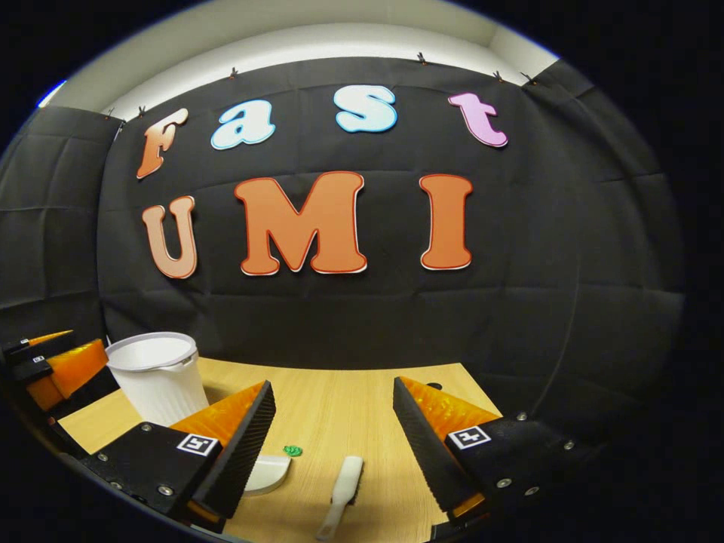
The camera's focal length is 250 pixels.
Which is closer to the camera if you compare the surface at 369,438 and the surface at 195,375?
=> the surface at 195,375
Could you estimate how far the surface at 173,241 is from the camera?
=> 23.5 inches
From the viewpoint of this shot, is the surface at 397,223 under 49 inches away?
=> yes
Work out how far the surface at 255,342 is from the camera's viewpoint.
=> 26.1 inches
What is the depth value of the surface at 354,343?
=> 26.5 inches
